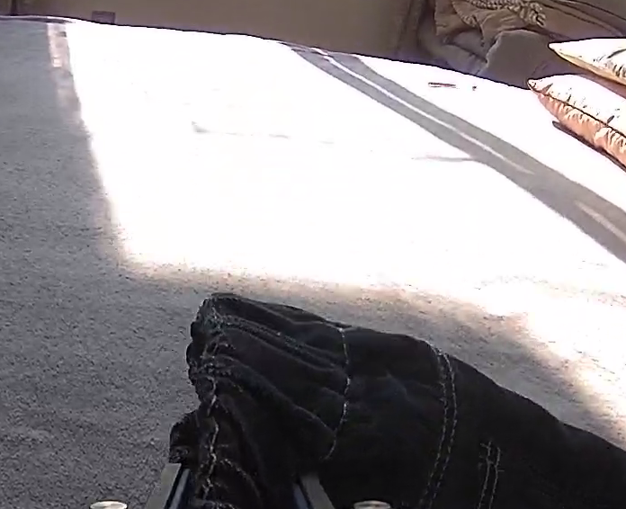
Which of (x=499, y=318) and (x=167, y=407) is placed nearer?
(x=167, y=407)

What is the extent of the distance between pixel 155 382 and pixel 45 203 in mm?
258

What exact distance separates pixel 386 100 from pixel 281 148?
0.413 meters

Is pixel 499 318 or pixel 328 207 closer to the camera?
pixel 499 318

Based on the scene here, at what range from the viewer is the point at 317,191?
65.2 centimetres

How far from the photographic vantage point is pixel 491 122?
1.126 m

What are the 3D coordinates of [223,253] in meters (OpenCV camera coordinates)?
(-0.067, -0.001, 0.501)

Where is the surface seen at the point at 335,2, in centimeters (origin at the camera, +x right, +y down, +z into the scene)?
(9.8, -93.8, 237.1)

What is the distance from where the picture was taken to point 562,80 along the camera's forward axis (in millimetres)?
1231

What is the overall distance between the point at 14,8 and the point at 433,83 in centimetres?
159.5

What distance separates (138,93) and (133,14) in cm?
159.5

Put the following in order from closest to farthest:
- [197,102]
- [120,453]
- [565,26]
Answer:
1. [120,453]
2. [197,102]
3. [565,26]

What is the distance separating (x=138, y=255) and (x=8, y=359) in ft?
0.498

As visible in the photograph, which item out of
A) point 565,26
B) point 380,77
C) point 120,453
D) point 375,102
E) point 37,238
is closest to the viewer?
point 120,453

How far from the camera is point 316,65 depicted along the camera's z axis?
1289 mm

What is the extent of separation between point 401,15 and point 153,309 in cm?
217.4

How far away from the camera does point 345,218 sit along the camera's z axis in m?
0.608

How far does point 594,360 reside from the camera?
463mm

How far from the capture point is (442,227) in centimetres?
63.0

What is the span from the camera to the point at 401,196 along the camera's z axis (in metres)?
0.685

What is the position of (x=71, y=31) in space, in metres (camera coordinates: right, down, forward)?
(-0.488, -0.473, 1.276)

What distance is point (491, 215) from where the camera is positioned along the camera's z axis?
2.252 ft
